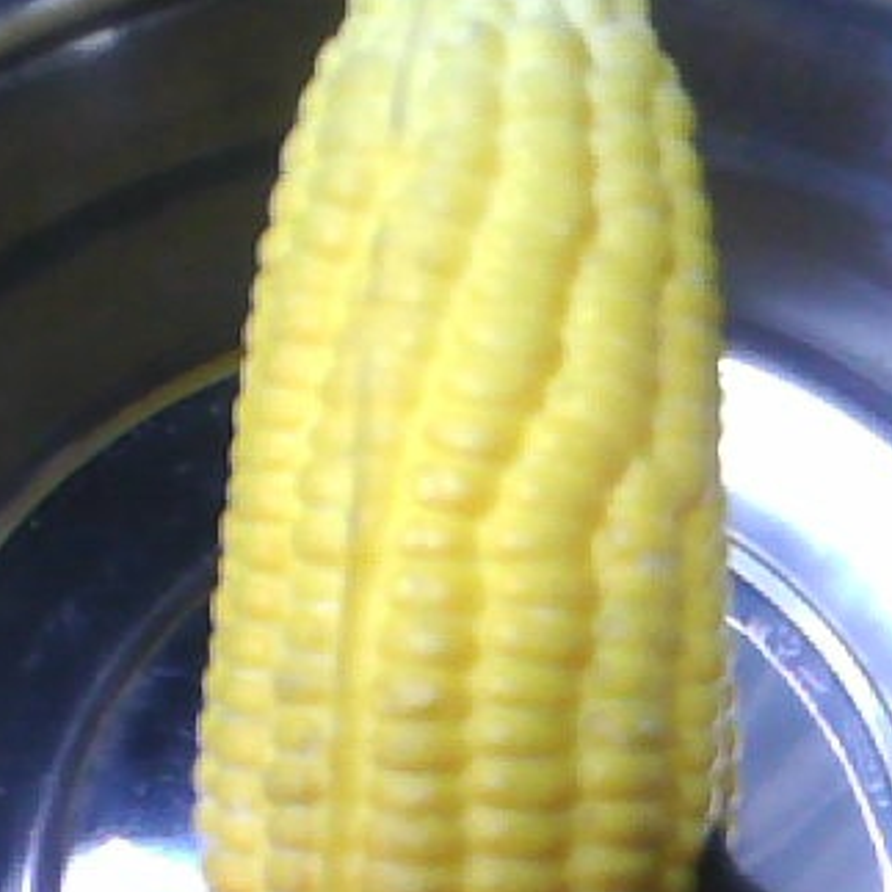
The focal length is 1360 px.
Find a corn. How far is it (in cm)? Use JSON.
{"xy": [462, 777], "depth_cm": 9.7}
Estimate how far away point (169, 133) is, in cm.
17.2
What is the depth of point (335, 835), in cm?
9.9
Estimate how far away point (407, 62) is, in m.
0.109
